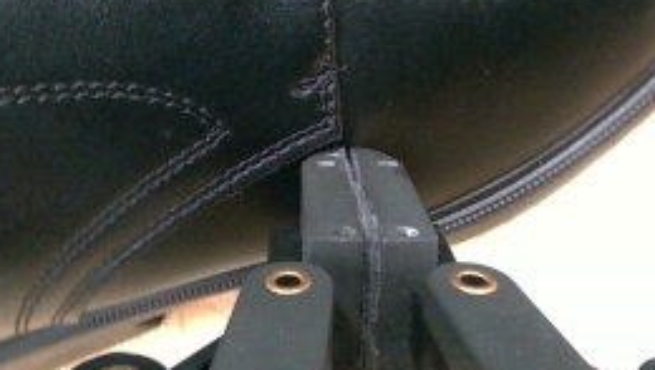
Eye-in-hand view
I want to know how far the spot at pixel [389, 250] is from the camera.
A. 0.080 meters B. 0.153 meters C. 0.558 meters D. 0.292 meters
A
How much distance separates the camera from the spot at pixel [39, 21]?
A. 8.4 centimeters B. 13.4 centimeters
A
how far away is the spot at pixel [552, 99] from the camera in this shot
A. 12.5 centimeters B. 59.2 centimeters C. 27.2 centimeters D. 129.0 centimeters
A
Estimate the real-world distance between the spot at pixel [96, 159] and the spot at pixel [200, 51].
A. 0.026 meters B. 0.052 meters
A
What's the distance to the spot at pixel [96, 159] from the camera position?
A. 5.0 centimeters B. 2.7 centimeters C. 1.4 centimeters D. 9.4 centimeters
D
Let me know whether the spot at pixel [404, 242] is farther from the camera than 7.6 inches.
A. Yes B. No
B
